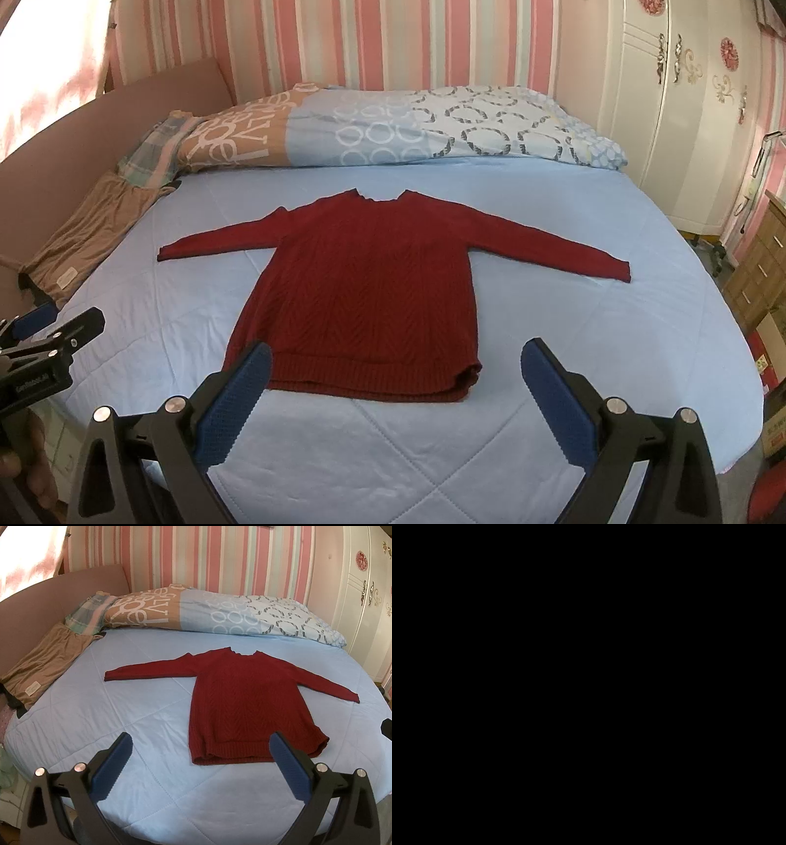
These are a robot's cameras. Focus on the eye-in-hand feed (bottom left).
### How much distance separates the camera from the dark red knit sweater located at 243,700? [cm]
The camera is 51.7 cm from the dark red knit sweater located at 243,700.

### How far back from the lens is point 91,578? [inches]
It's roughly 43.1 in from the lens.

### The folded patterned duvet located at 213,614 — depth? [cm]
That's 92.8 cm.

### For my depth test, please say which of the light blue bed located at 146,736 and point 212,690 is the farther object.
Point 212,690 is more distant.

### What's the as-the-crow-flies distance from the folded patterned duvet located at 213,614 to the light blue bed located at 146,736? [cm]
Around 79.1 cm, point to point.

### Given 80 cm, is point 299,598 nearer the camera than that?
no

